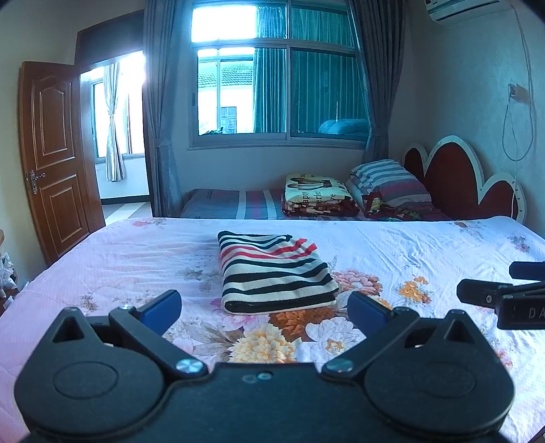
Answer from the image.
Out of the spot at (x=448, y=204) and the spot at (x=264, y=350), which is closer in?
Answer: spot at (x=264, y=350)
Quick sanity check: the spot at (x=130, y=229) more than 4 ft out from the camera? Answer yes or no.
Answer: No
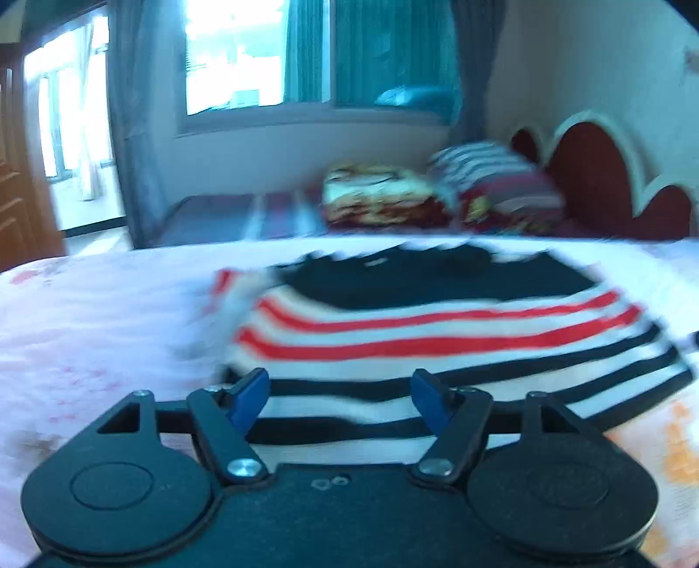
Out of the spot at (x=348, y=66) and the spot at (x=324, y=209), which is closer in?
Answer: spot at (x=324, y=209)
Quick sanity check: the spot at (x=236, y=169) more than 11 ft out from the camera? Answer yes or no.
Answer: No
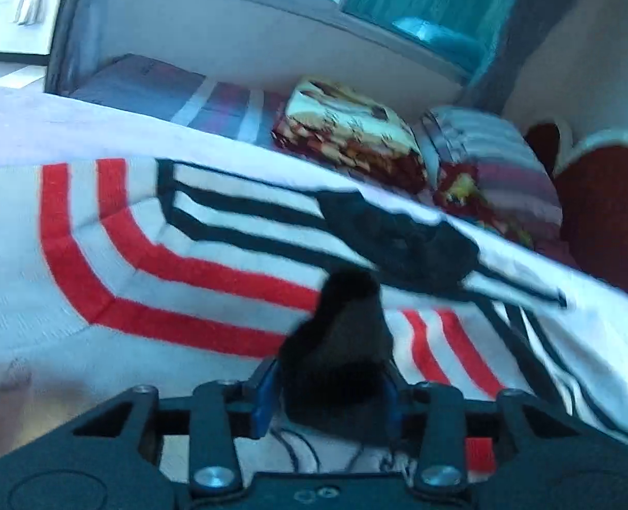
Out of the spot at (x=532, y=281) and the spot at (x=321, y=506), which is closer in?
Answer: spot at (x=321, y=506)
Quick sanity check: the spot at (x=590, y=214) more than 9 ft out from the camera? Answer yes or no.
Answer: No
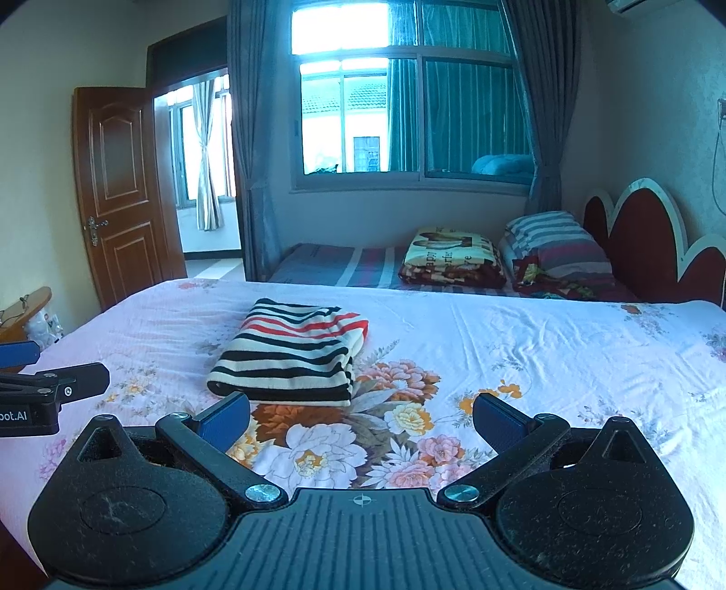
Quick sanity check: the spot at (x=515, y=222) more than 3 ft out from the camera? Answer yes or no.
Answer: Yes
